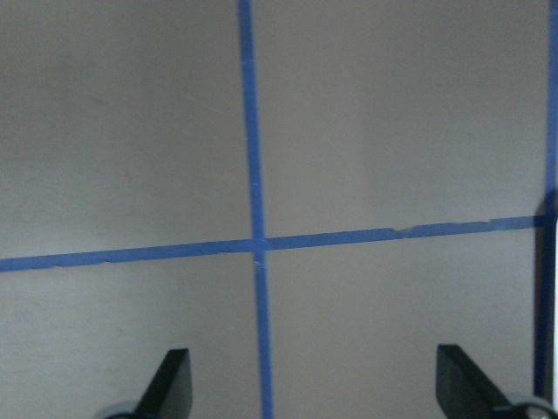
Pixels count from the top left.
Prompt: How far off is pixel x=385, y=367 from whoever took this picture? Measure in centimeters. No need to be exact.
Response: approximately 34 centimeters

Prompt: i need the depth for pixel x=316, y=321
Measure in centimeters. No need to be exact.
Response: approximately 33 centimeters

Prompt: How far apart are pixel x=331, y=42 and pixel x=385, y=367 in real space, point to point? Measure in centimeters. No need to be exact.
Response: approximately 27 centimeters

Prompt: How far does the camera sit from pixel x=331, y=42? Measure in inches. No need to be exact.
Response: approximately 12 inches

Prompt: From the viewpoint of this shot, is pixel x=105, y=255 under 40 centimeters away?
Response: yes

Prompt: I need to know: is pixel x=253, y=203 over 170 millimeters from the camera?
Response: yes

